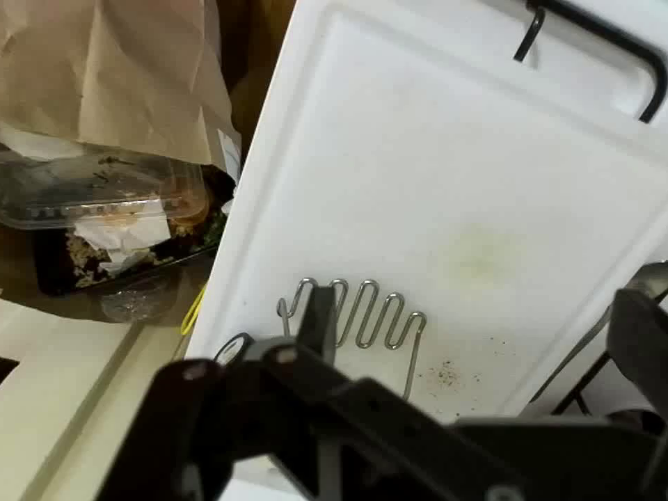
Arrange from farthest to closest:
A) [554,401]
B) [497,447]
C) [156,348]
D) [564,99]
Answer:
[156,348]
[554,401]
[564,99]
[497,447]

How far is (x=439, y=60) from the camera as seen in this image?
1.003ft

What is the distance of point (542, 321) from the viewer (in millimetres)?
392

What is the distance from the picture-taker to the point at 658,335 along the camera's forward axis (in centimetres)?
12.5

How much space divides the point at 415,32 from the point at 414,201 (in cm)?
10.7

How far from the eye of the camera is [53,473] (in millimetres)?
560

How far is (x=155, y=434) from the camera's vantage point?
92mm

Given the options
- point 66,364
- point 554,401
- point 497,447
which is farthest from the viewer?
point 66,364

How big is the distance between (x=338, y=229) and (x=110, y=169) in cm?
35.5

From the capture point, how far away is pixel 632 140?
32.1cm

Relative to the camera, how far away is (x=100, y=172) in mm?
600

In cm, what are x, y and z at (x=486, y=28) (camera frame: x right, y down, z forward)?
(10.0, -14.6, 32.8)

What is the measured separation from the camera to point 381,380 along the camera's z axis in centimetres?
42.8

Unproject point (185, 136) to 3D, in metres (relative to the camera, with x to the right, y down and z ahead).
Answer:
(-0.143, -0.110, 0.509)

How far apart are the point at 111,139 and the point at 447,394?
14.40 inches

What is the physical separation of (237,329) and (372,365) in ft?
0.371

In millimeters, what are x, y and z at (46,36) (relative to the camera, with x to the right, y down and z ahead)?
(-243, -182, 457)

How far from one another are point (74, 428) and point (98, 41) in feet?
1.365

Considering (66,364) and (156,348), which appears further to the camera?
(156,348)

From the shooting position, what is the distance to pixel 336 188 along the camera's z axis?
34.6 centimetres

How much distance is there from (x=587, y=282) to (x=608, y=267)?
1.9 cm

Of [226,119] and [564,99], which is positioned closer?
[564,99]

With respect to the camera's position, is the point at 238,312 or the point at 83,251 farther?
the point at 83,251
